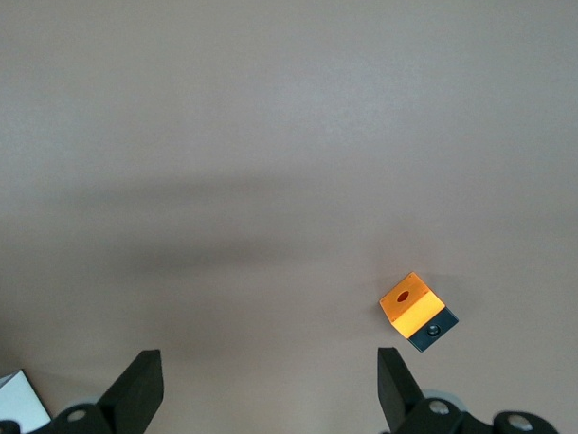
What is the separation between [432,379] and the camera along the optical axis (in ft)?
1.971

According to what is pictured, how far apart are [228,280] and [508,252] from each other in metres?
0.431

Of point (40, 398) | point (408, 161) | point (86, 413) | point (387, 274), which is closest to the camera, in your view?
point (86, 413)

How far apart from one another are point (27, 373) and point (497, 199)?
0.791 m

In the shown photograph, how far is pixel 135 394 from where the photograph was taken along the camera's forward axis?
4.98 inches

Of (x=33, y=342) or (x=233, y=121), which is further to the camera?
(x=33, y=342)

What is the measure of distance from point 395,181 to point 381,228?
0.073 metres

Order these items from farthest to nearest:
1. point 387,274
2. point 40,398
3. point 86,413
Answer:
point 40,398 → point 387,274 → point 86,413

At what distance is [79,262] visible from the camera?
558mm

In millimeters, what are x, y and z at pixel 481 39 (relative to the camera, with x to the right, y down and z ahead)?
(260, -240, 488)

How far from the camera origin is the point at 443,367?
0.596 m

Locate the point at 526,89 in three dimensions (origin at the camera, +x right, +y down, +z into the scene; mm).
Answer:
(330, -177, 502)

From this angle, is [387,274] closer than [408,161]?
No

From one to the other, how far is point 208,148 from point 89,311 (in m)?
0.321

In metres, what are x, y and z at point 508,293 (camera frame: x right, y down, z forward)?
(0.345, 0.120, 0.567)

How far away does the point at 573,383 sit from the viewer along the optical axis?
602 mm

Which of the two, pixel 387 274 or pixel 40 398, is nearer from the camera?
pixel 387 274

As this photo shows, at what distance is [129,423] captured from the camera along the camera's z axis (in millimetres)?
123

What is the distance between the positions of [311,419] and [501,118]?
22.11 inches

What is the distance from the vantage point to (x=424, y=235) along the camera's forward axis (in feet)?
1.795

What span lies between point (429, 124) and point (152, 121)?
0.389m

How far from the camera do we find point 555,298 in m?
0.568

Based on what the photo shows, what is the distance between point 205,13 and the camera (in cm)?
48.4
